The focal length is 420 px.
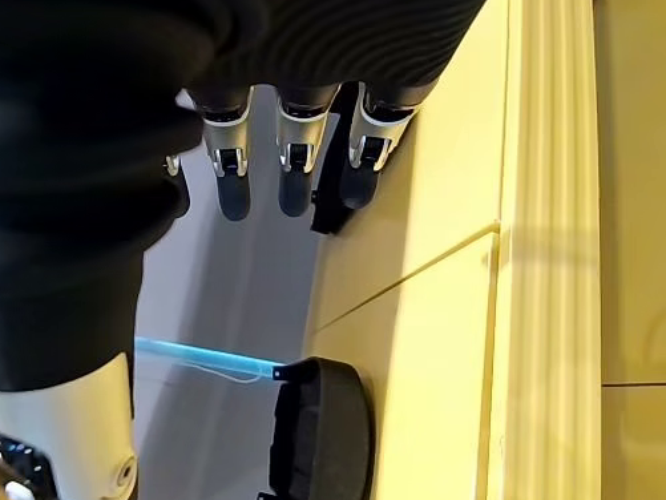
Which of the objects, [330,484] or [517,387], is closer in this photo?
[517,387]

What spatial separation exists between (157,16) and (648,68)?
1.714 feet

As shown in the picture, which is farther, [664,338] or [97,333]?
[664,338]

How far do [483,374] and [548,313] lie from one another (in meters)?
0.041

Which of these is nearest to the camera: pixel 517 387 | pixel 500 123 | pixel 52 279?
pixel 52 279

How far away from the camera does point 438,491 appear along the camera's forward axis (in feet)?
0.709

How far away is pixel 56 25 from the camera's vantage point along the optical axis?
0.134ft

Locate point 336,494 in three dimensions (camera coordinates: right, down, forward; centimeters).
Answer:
(0.3, 17.1, 28.6)

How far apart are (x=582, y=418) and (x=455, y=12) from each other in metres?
0.185

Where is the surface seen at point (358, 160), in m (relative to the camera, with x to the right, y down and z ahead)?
(0.008, -0.032, 0.156)

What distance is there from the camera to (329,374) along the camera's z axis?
320 mm

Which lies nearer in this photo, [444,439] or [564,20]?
[444,439]

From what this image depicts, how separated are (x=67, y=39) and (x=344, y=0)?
43mm

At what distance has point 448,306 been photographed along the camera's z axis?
25.4cm

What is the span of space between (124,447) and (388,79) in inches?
3.54

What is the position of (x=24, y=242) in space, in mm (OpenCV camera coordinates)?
(-37, -1, 47)

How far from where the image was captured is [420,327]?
27.8cm

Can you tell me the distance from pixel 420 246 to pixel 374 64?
0.760 feet

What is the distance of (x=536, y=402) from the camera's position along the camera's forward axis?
194mm

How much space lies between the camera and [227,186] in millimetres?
172

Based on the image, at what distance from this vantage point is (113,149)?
0.050 meters

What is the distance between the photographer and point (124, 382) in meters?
0.068

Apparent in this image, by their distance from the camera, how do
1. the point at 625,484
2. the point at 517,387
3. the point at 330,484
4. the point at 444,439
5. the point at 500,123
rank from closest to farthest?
1. the point at 517,387
2. the point at 444,439
3. the point at 500,123
4. the point at 330,484
5. the point at 625,484
